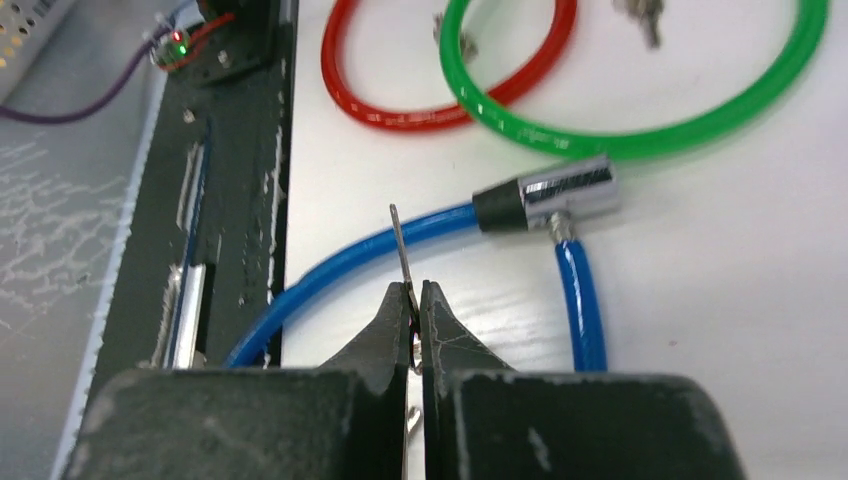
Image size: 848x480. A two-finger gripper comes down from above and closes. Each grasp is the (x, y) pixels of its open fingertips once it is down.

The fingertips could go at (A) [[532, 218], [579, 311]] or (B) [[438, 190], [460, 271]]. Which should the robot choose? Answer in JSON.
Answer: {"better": "B", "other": "too_narrow"}

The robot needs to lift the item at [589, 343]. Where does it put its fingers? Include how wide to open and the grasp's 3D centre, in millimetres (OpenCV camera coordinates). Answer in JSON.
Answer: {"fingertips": [[529, 274], [612, 252]], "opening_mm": 35, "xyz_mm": [63, 10, 183]}

